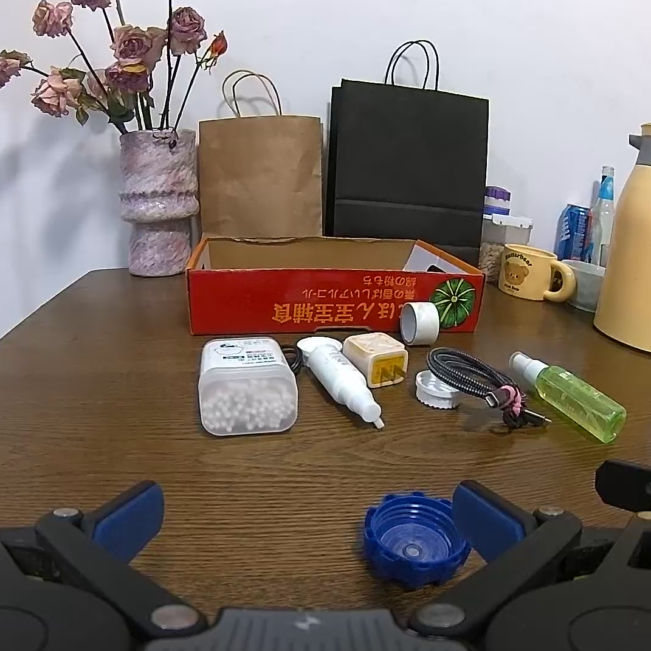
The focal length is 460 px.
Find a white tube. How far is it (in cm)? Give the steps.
Pixel: (340, 377)
Edges: (329, 392), (359, 371)
Apparent size = √((359 − 329)² + (392 − 371)²) = 37 px
True size ≈ 2.8 cm
Depth = focal length × true size ÷ apparent size = 460 × 2.8 ÷ 37 = 34.8 cm
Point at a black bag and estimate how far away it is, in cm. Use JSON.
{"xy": [408, 152], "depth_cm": 65.6}
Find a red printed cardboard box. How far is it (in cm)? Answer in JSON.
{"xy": [245, 286], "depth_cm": 45.4}
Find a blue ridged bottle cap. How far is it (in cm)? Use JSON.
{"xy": [414, 544], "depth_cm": 20.2}
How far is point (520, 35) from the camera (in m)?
0.65
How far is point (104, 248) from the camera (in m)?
0.78
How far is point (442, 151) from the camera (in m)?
0.66
